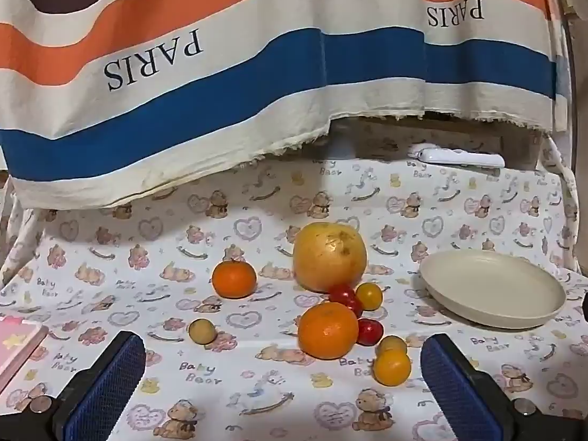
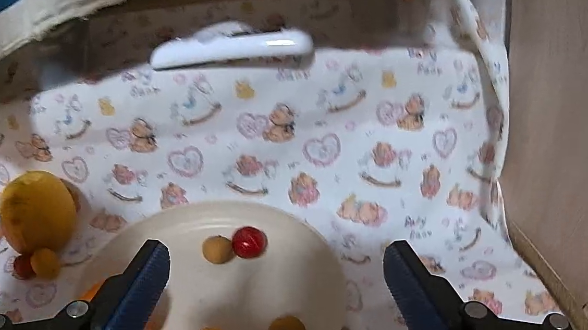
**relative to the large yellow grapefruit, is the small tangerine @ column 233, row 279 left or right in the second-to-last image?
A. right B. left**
B

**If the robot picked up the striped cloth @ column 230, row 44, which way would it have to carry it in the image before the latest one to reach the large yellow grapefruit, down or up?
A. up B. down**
B

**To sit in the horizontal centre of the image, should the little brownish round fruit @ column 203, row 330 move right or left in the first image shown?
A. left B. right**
B

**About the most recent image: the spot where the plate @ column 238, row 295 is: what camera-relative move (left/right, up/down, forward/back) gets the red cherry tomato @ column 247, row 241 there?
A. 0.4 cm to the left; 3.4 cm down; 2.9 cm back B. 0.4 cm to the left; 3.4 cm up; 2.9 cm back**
A

